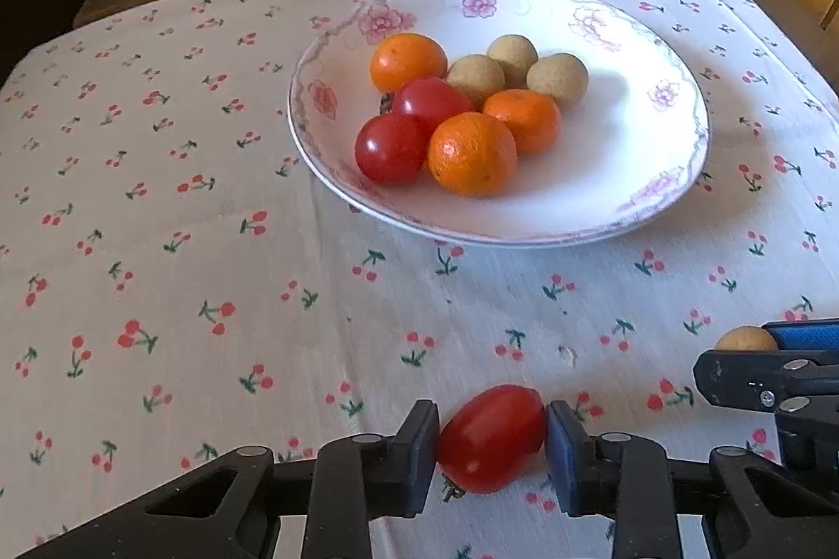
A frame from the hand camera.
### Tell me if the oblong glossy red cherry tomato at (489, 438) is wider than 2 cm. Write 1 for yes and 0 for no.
1

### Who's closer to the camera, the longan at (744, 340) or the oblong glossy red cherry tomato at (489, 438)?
the oblong glossy red cherry tomato

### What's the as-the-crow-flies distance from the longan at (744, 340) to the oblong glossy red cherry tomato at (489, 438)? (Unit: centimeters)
Approximately 9.4 cm.

